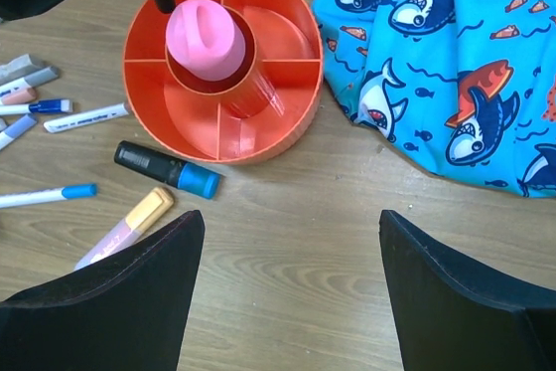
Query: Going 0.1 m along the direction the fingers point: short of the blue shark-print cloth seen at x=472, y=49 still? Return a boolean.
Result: True
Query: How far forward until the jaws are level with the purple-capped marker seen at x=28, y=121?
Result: About 0.210 m.
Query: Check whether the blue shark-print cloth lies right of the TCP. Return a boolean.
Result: True
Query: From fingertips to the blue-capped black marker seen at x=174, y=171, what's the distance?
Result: About 0.244 m.
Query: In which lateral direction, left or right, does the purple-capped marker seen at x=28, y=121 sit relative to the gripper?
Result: Left.
